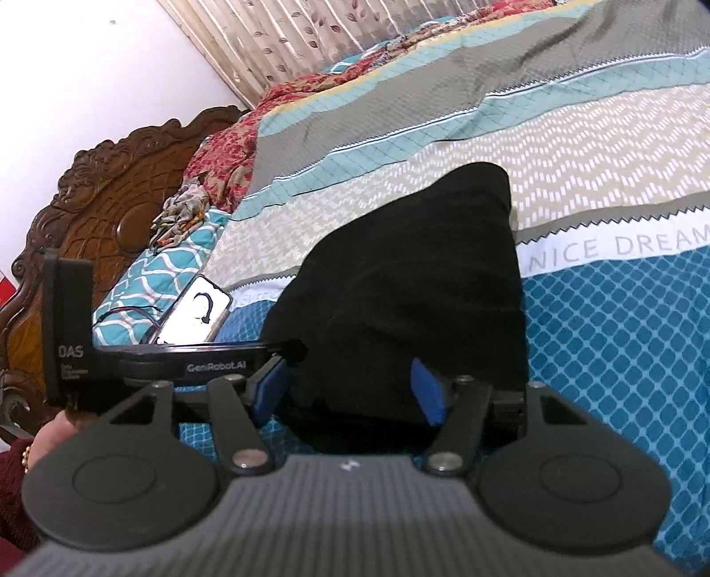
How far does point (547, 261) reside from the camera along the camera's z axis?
0.224 m

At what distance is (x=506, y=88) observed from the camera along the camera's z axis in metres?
0.445

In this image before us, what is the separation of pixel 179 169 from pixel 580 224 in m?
1.349

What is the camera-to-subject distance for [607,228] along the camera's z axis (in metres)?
0.199

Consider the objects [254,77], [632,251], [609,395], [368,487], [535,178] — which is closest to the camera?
[368,487]

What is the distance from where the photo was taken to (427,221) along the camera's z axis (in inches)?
9.14

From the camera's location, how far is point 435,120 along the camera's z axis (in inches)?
21.15

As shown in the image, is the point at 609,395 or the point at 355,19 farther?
the point at 355,19

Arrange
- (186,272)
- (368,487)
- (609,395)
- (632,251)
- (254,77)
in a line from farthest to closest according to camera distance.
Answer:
(254,77)
(186,272)
(632,251)
(609,395)
(368,487)

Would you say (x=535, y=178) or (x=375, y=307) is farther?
(x=535, y=178)

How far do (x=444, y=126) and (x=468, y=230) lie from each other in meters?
0.402

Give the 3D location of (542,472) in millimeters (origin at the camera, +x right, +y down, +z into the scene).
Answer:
(36, 35, 47)

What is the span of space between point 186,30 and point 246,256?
1516 mm

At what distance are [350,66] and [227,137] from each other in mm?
531

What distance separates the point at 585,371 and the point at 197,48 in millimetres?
1905

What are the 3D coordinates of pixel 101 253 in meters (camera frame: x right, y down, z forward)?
(-0.868, -0.109, 0.909)

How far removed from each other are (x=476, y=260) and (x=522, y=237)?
10.7 centimetres

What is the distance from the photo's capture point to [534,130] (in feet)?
1.206

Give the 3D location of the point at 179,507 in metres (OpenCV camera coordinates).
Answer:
(-0.028, 0.036, 0.039)

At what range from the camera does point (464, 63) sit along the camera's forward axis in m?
0.532

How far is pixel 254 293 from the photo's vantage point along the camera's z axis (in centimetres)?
48.4

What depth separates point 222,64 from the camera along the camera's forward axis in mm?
1308
